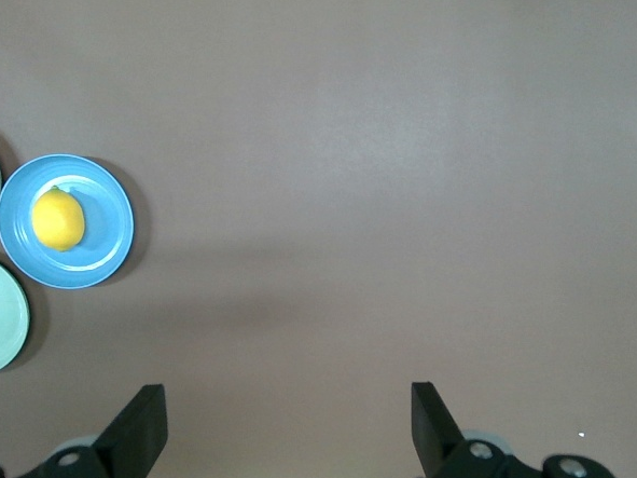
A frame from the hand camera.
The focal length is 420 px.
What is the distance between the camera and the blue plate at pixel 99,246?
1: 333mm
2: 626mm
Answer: 2
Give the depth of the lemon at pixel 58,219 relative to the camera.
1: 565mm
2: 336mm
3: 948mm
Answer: 1
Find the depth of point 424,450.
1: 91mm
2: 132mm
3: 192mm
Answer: 2
